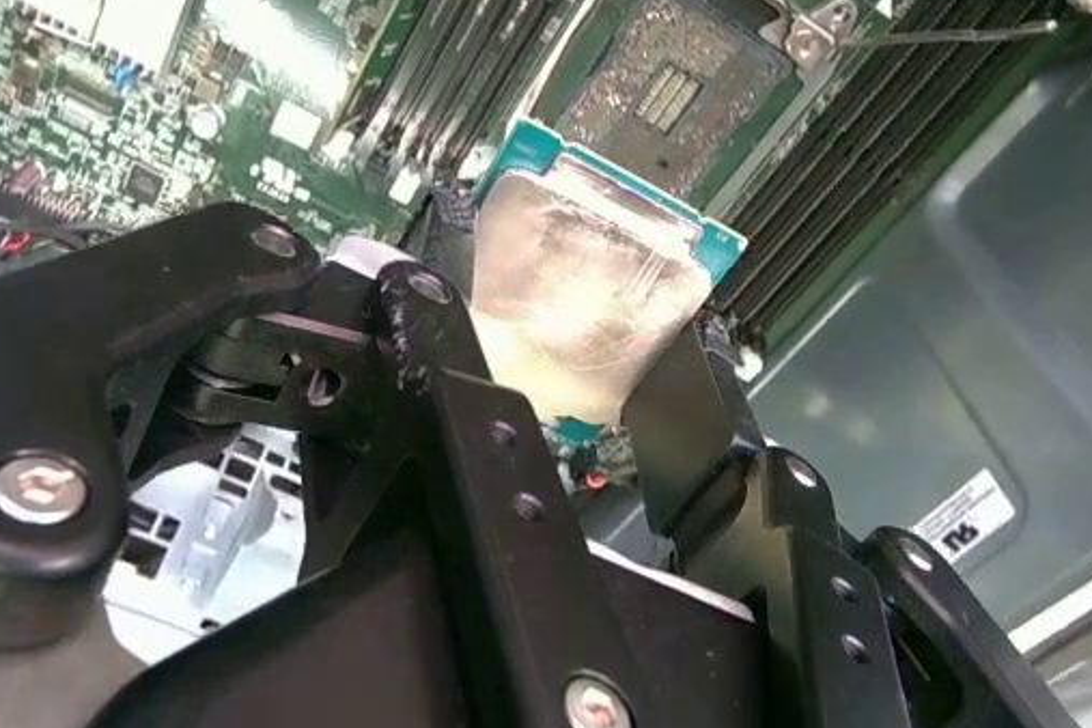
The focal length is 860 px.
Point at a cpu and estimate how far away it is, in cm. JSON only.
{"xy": [584, 281], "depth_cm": 14.4}
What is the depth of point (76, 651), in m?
0.06
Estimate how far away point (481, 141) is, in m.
0.27
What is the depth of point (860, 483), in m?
0.25
